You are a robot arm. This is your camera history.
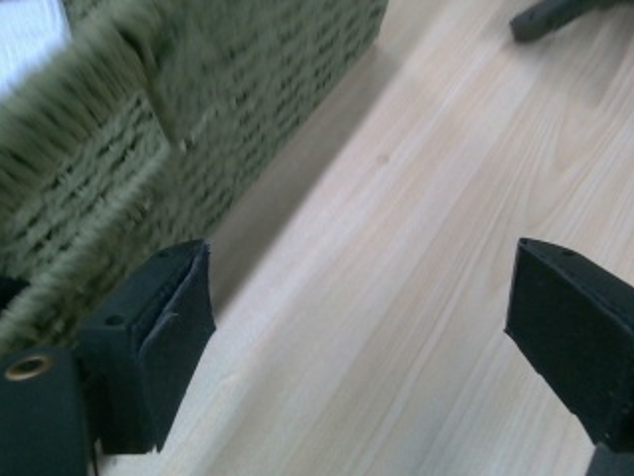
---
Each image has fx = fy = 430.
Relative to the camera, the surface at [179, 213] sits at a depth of 15 centimeters.
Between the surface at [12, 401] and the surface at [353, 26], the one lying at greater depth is the surface at [353, 26].
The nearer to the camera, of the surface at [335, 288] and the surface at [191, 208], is the surface at [191, 208].
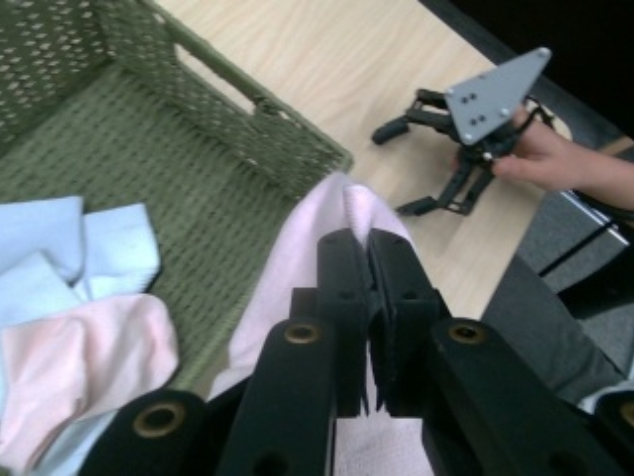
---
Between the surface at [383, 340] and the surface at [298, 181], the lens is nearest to the surface at [383, 340].
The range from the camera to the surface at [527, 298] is 55 centimeters.
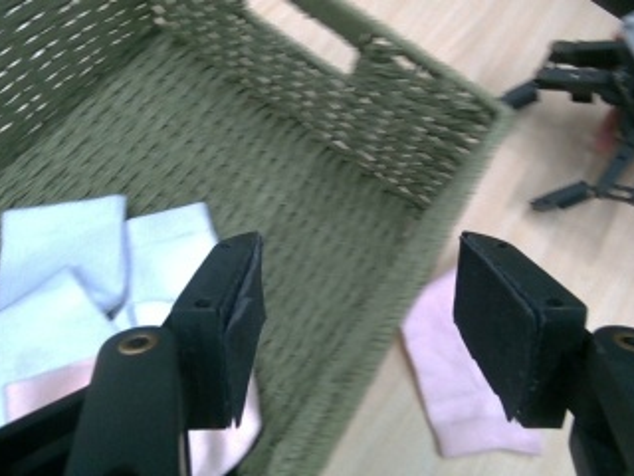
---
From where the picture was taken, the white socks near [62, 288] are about 23 centimeters away.
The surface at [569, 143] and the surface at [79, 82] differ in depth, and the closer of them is the surface at [79, 82].
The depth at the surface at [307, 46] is 36 centimeters.
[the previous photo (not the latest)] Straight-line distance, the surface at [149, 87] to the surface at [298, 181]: 18 centimeters.
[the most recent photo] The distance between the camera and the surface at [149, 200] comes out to 28 centimeters.
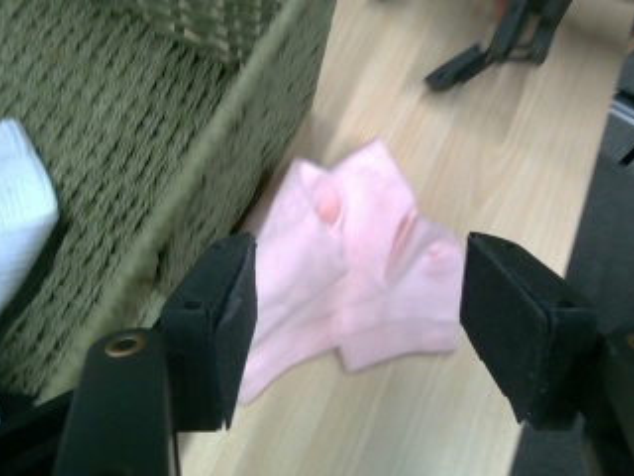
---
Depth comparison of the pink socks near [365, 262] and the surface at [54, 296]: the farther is the pink socks near [365, 262].
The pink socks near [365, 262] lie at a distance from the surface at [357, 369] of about 6 centimeters.
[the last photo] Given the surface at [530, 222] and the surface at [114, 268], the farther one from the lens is the surface at [530, 222].
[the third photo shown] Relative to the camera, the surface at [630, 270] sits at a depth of 33 centimeters.
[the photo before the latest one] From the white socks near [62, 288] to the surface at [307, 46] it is 26 centimeters.
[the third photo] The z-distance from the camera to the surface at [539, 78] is 33 centimeters.
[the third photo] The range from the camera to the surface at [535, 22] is 42 centimeters.
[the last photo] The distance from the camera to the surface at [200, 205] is 14 centimeters.
